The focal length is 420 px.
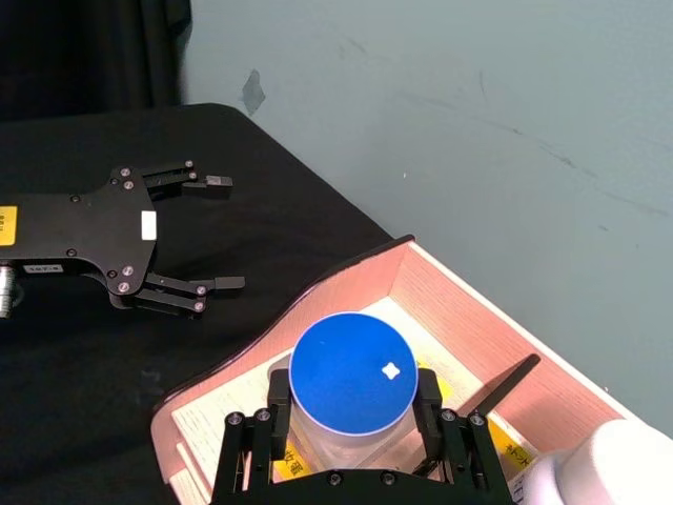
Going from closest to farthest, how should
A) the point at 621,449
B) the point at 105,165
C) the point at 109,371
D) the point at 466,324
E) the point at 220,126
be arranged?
the point at 621,449 < the point at 466,324 < the point at 109,371 < the point at 105,165 < the point at 220,126

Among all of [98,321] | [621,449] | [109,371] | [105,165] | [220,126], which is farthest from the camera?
[220,126]

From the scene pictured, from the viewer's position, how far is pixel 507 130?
14.86 inches

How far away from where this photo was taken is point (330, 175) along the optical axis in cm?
60.2

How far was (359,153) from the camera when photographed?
54.1cm

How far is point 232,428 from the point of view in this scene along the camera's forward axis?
0.133 metres

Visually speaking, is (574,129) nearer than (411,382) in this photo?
No

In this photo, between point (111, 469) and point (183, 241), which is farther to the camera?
point (183, 241)

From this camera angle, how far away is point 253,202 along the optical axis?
0.530 meters

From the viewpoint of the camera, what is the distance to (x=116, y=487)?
262 mm

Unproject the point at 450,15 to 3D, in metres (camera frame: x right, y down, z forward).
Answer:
(0.109, -0.222, 0.384)

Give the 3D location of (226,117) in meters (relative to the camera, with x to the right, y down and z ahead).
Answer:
(-0.182, -0.231, 0.704)

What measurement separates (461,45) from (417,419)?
0.359 m

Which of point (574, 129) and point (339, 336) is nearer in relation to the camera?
point (339, 336)

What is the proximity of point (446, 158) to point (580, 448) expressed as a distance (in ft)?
1.132

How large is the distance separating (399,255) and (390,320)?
0.162 ft

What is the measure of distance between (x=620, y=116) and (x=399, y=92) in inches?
8.74

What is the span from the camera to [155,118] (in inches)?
25.68

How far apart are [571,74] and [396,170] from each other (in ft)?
0.698

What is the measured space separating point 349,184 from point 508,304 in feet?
0.856

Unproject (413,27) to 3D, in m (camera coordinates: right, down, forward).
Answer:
(0.082, -0.229, 0.418)

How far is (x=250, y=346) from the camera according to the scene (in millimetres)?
237

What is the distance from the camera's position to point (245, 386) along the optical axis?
0.790ft
